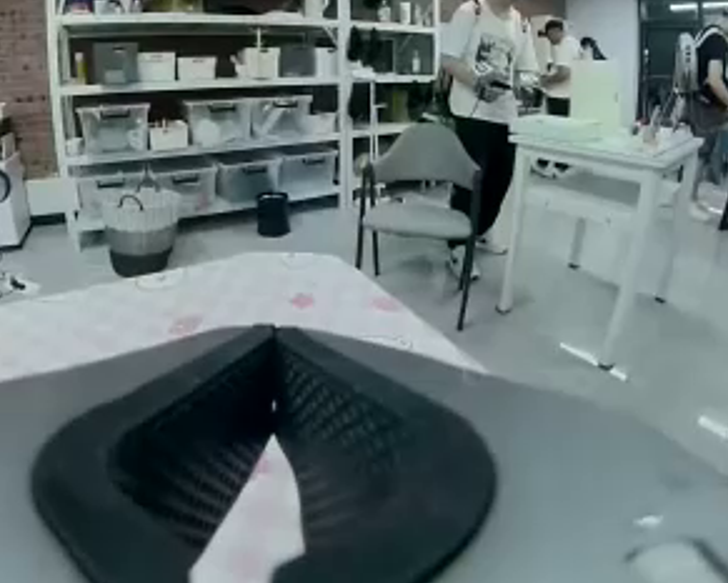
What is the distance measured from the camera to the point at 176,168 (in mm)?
2059

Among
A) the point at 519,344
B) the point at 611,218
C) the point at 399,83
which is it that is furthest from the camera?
the point at 399,83

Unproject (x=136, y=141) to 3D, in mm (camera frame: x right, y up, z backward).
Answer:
(-1324, 801, -1801)

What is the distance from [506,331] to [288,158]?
171.5 cm

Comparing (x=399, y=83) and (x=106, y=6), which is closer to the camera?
(x=106, y=6)

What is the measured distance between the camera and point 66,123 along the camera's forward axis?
1.85m

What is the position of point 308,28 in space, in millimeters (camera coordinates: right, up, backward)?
(-357, 1962, -2350)

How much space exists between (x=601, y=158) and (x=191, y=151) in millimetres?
2099

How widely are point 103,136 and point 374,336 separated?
2101 millimetres

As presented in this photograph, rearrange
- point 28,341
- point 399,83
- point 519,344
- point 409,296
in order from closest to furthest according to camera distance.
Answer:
point 28,341 → point 519,344 → point 409,296 → point 399,83

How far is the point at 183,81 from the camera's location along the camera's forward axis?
1.83m

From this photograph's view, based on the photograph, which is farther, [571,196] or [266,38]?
[266,38]

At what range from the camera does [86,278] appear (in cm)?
173.8

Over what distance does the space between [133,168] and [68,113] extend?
2.196 feet

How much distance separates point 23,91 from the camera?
5.458 ft

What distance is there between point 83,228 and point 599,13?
6.34 metres

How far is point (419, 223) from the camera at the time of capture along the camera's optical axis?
151.1 centimetres

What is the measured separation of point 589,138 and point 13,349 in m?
1.69

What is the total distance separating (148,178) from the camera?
1.94m

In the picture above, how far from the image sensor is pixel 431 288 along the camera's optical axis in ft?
6.46

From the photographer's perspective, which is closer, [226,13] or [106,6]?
[106,6]

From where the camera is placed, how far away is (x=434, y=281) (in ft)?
6.68

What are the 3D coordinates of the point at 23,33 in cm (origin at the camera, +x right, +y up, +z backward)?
(-230.7, 155.8, -145.3)
